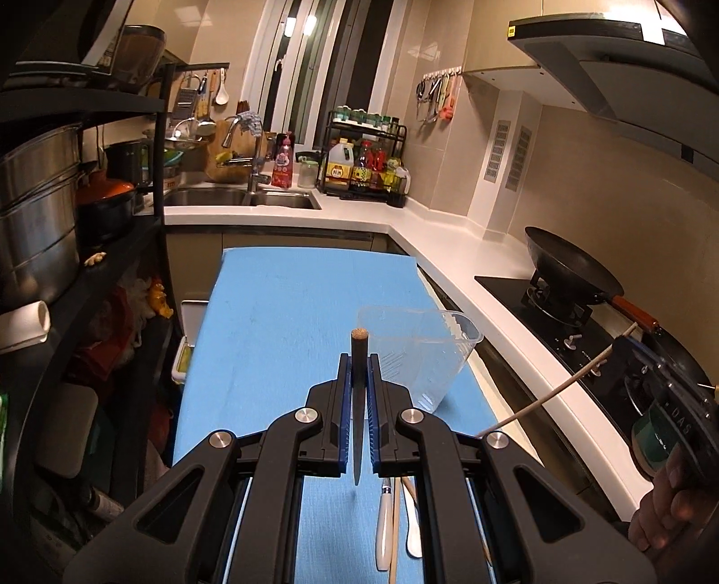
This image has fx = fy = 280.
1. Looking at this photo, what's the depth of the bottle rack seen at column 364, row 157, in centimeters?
~124.1 cm
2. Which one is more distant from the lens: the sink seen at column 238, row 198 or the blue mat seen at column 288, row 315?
the sink
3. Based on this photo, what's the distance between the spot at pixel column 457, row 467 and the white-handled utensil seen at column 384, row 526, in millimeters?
~262 mm
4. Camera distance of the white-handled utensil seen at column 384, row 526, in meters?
~0.215 m
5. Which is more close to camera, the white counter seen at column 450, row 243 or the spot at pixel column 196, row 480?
the spot at pixel column 196, row 480
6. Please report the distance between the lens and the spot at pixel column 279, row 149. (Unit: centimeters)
~118.4 cm
